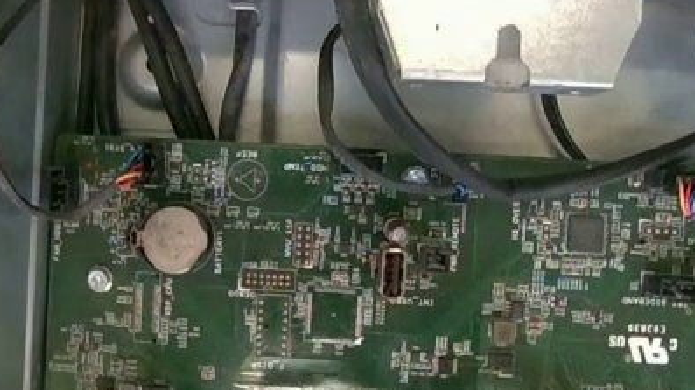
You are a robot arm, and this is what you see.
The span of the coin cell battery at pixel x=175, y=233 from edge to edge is 2 centimetres.
